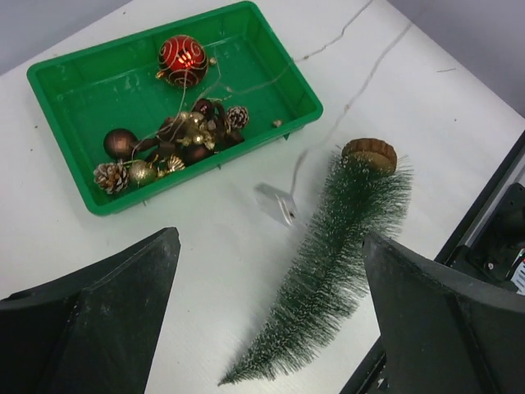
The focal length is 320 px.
Input: Which is narrower when measured in real life, the brown ball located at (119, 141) or the red ornament?
(1) the brown ball
(2) the red ornament
Output: (1) the brown ball
Input: i want the green tray located at (93, 90) where the brown ball located at (119, 141) is. how far left/right, up/down and forward/back in camera terms?
(1) left 3 in, down 4 in, back 2 in
(2) right 3 in, down 4 in, back 2 in
(3) right 3 in, up 4 in, back 2 in
(4) left 3 in, up 4 in, back 2 in
Output: (2) right 3 in, down 4 in, back 2 in
Input: Choose right or left: which way should the red ornament move to be centred horizontally in this photo?
(1) left
(2) right
Output: (2) right
Input: Tell me whether the red ornament needs to go down or up in the image to reach the brown ball.
(1) up
(2) down
Output: (2) down
